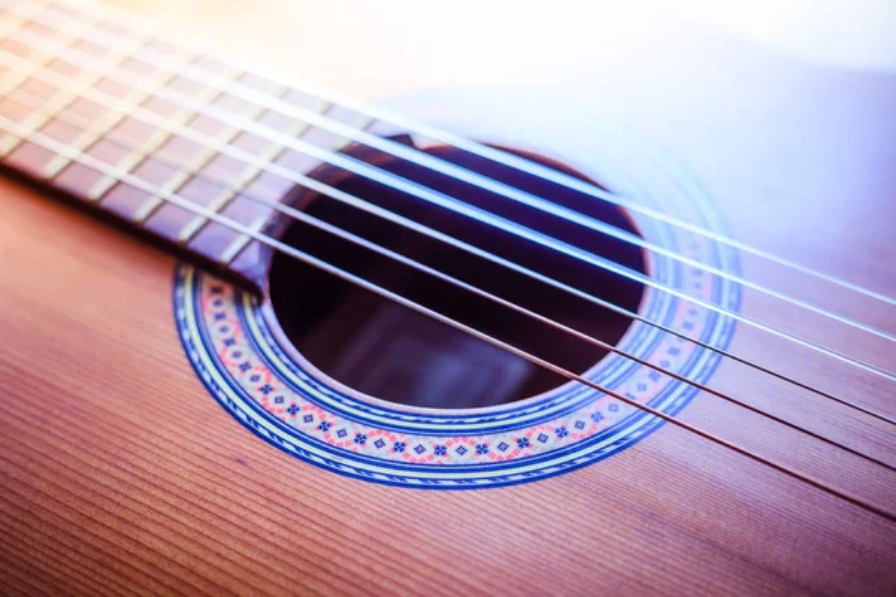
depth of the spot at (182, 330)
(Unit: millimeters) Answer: roughly 216 millimeters
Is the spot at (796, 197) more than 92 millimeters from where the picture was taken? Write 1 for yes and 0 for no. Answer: 1
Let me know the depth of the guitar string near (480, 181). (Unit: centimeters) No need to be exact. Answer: roughly 23 centimeters
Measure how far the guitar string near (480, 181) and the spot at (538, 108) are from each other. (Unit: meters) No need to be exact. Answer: roughly 0.03 meters
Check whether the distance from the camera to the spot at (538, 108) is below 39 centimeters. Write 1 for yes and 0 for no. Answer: 1
